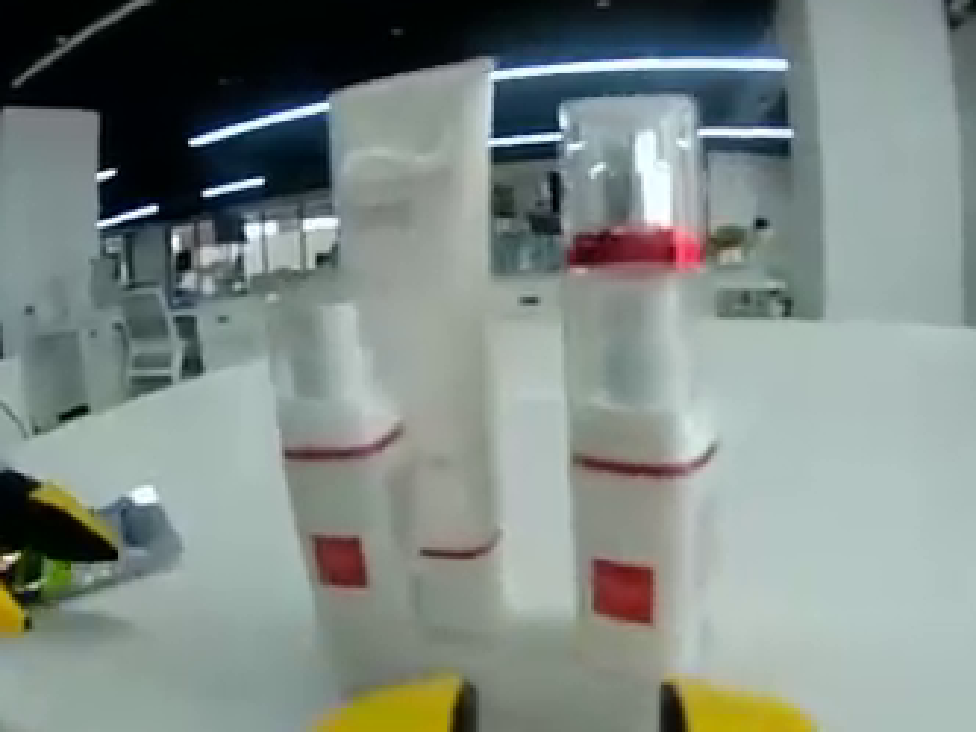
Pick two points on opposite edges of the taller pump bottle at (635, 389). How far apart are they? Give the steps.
Actual size ≈ 2.8 cm
Opposite edges: (564, 394), (696, 386)
Apparent size = √((696 - 564)² + (394 - 386)²) = 132 px
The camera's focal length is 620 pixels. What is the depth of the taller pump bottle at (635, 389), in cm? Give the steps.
Distance from the camera = focal length · actual size / apparent size = 620 · 2.8 / 132 = 13.2 cm
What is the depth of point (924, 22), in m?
1.98
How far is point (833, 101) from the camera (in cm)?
221.8
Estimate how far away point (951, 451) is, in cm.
37.9
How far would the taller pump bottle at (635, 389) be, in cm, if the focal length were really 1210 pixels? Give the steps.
Distance from the camera = focal length · actual size / apparent size = 1210 · 2.8 / 132 = 25.7 cm
